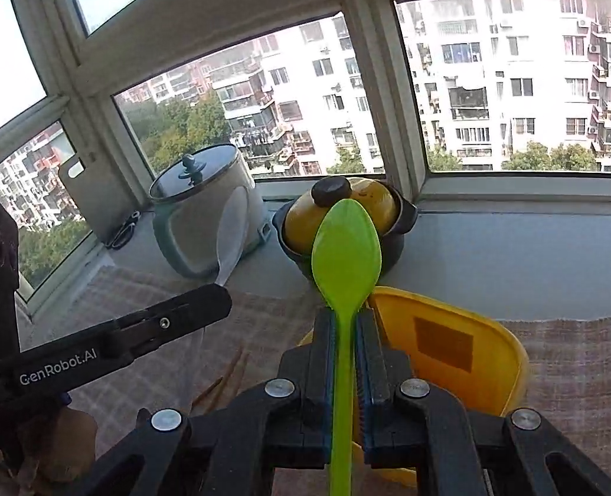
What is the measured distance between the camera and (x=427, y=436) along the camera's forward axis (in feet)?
0.211

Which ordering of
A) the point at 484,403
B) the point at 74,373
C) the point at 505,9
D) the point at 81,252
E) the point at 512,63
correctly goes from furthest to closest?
1. the point at 81,252
2. the point at 512,63
3. the point at 505,9
4. the point at 484,403
5. the point at 74,373

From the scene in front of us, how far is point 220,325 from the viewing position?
490mm

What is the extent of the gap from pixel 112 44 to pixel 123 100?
0.650 feet

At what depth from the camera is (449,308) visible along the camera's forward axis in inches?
9.01

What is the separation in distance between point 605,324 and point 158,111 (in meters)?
0.881

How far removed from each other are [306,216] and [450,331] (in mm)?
256

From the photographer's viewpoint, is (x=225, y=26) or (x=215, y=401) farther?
(x=225, y=26)

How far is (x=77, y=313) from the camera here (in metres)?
0.638

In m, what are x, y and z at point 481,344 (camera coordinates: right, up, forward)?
(0.120, -0.069, 0.224)

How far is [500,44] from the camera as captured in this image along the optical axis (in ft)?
1.211

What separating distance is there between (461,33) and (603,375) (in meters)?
0.441

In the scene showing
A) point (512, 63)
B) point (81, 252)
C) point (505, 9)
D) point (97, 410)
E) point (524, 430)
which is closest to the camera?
point (524, 430)

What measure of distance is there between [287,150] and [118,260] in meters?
0.457

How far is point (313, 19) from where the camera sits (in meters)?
0.443

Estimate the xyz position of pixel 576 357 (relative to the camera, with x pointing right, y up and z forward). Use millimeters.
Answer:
(264, -116, 276)

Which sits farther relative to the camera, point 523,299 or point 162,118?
point 162,118

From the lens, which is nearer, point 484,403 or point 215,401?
point 484,403

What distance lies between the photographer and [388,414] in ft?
0.240

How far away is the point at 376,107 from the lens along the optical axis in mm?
474

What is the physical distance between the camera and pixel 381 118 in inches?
18.98

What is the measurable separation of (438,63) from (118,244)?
780 millimetres

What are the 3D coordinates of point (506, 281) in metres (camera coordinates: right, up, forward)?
(0.239, -0.043, 0.386)
